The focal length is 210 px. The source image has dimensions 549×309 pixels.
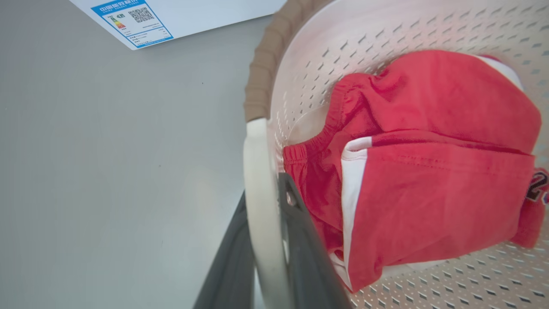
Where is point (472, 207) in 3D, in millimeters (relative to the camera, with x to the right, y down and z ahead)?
(151, 45, 150)

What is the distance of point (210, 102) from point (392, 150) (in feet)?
0.59

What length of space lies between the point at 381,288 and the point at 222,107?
234mm

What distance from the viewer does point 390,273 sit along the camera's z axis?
0.19 m

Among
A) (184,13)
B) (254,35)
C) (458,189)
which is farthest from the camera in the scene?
(254,35)

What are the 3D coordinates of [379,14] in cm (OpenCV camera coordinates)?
(6.1, -7.5, 11.5)

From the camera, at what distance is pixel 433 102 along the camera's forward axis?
162 millimetres

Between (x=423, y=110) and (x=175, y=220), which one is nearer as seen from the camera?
(x=423, y=110)

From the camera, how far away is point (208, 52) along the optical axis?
228 millimetres

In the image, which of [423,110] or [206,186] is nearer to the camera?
[423,110]

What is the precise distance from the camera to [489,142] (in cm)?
15.8

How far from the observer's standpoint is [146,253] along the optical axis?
22.7 cm

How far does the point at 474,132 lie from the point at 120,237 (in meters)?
0.36

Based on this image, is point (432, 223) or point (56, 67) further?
point (56, 67)

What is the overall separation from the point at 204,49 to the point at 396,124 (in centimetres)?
20.4

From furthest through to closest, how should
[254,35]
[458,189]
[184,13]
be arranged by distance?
[254,35] > [184,13] > [458,189]

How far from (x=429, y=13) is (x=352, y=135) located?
94 millimetres

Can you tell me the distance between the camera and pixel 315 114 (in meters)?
0.21

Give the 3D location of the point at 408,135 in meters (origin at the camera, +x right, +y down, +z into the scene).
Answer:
(0.104, -0.009, 0.157)

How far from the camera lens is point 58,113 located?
0.748ft

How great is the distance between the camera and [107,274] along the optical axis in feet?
0.74

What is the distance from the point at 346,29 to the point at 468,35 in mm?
114

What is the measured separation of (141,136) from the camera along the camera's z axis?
0.23 metres
